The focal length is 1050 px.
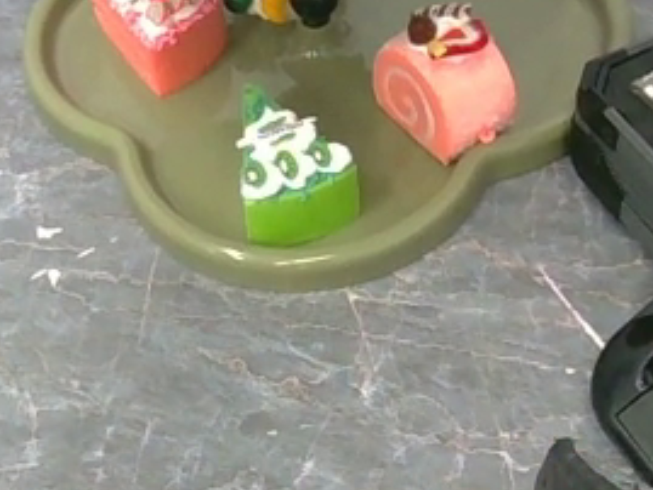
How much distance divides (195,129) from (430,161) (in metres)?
0.107

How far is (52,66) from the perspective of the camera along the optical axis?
0.505 meters

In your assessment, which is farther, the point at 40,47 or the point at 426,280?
the point at 40,47

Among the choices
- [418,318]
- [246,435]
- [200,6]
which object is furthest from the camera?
[200,6]

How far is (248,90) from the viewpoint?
0.458 m

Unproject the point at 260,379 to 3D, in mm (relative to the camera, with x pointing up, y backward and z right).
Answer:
(-52, -404, -26)

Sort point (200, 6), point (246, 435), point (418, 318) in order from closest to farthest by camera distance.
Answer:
point (246, 435) < point (418, 318) < point (200, 6)

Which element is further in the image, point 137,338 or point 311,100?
point 311,100

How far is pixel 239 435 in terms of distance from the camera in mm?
389

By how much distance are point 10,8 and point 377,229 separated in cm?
24.5

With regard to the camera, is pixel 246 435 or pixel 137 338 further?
pixel 137 338

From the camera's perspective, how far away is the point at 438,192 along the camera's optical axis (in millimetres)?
437

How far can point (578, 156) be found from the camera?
0.441 meters

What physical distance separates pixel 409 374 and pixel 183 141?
6.12 inches

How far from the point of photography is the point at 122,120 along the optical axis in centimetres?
48.7

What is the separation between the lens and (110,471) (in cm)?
38.2

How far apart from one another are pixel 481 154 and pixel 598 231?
57mm

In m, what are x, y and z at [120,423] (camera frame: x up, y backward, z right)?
(-0.068, -0.394, -0.080)

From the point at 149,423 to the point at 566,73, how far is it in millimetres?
242

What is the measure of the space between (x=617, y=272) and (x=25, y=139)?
0.891 ft

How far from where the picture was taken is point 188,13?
0.481 m

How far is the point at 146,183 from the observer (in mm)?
450

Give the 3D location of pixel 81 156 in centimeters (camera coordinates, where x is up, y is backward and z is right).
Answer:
(4.0, -48.1, -11.3)
